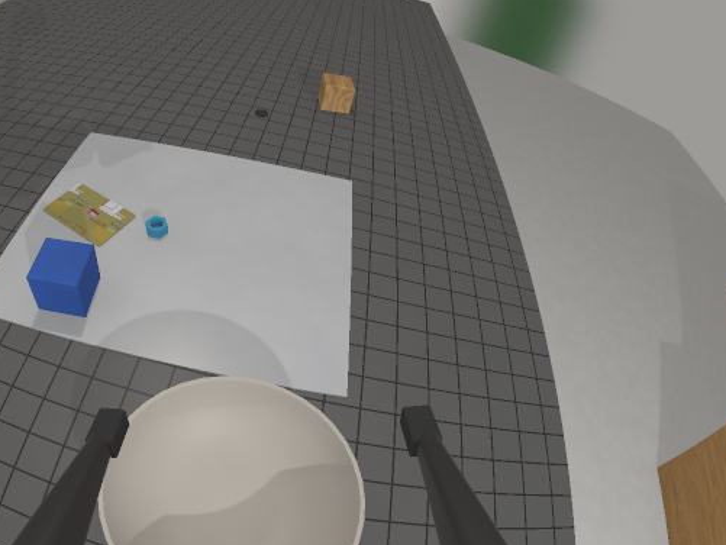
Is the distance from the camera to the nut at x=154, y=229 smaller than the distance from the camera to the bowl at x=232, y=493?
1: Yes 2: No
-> 2
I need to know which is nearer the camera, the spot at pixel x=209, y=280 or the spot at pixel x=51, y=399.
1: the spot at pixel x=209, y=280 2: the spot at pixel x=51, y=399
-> 2
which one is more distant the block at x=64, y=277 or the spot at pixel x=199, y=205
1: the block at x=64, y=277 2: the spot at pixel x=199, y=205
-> 2
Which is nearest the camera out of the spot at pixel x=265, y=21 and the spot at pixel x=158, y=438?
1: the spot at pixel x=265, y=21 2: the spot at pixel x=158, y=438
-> 2
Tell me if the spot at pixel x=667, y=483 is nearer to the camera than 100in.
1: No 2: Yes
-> 2
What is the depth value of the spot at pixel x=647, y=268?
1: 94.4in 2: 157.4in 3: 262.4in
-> 1
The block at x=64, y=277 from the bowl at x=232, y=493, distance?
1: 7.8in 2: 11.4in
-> 1
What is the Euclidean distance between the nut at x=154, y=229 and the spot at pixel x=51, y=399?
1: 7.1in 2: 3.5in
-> 1
